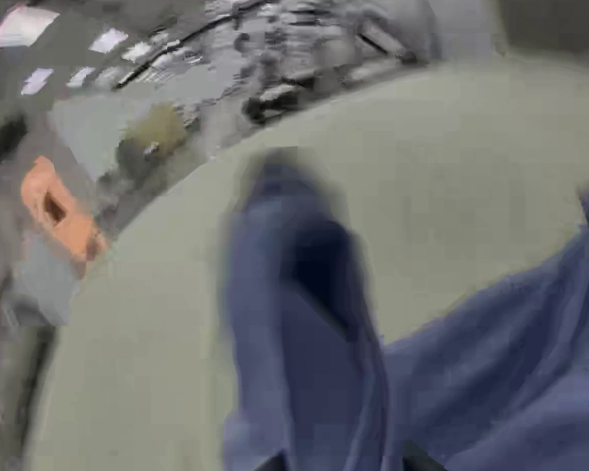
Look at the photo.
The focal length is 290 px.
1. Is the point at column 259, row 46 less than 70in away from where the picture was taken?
No
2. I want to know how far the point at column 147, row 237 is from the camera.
Its depth is about 68.2cm.
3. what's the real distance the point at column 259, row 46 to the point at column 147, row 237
About 342.6cm apart.
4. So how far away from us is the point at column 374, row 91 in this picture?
It's roughly 82.8cm from the lens.
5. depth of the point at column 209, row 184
The camera is 73.0cm from the point at column 209, row 184.
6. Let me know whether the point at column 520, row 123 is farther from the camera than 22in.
No
